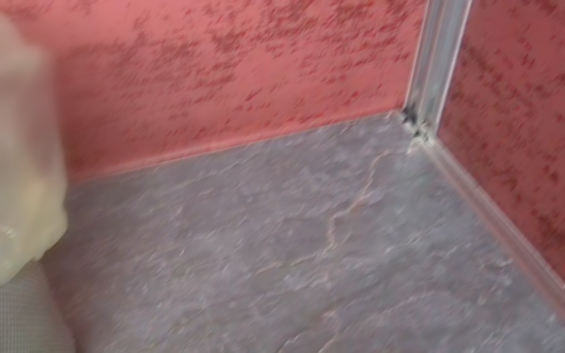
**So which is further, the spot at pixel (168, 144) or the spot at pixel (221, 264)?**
It's the spot at pixel (168, 144).

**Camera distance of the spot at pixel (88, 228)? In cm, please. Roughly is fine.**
It's 49 cm away.

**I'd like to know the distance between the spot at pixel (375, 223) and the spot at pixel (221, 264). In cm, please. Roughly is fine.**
It's about 16 cm.

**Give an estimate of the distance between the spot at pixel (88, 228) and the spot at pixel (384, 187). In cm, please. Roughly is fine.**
Somewhere around 32 cm.

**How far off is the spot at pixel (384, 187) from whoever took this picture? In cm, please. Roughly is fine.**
Around 54 cm.

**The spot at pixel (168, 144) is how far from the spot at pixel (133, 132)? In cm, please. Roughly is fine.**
About 5 cm apart.

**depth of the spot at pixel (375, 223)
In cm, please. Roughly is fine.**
About 50 cm.

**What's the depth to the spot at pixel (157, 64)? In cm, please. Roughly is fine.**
Maybe 52 cm.

